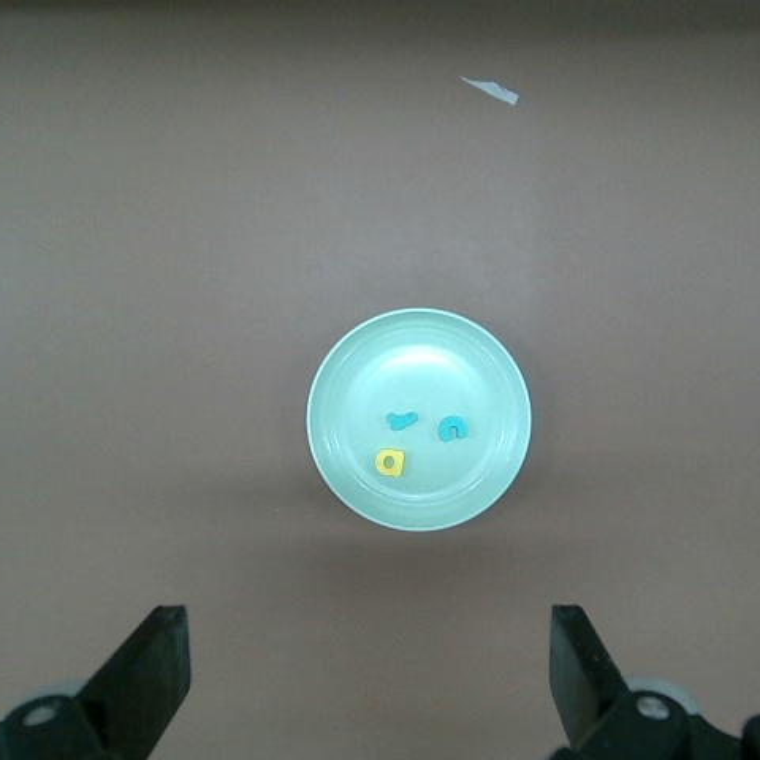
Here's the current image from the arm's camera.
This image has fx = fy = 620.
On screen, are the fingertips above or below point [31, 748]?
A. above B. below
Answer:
A
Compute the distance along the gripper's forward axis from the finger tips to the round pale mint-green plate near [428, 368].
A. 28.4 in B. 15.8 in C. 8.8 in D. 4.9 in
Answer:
B
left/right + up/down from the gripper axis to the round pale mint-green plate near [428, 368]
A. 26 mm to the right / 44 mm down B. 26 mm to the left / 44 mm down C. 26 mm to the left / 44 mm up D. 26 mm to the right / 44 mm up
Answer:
D
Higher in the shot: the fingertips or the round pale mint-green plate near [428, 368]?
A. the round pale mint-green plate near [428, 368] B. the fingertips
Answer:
A
